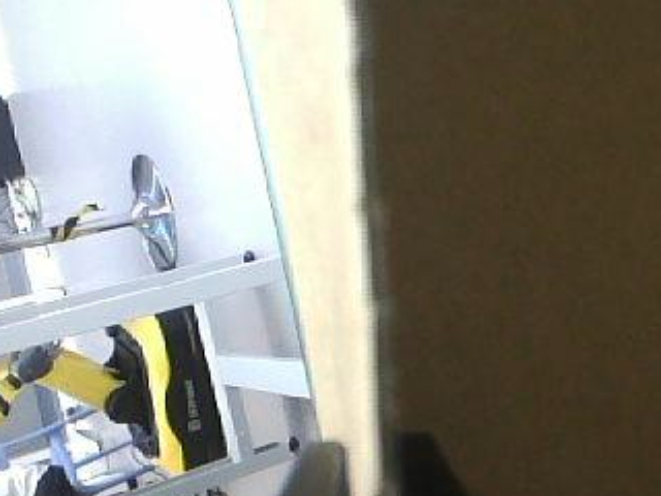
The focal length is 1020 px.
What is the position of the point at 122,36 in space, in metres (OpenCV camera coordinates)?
(-0.669, -0.685, 3.323)

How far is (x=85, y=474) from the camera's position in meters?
3.570

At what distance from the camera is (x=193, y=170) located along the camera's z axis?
3.019m

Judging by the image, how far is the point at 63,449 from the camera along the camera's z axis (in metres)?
3.645

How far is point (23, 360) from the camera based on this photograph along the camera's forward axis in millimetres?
3336

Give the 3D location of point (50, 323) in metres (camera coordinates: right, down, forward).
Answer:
(-0.475, 0.128, 1.756)

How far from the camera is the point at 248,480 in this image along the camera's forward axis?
3.152 meters

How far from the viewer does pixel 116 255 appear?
392.0cm

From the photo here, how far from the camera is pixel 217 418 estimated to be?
309.5 cm

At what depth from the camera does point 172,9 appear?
113.52 inches

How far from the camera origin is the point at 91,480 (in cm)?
347.6

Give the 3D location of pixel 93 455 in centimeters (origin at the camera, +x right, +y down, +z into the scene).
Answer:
(-81.6, 71.9, 357.2)
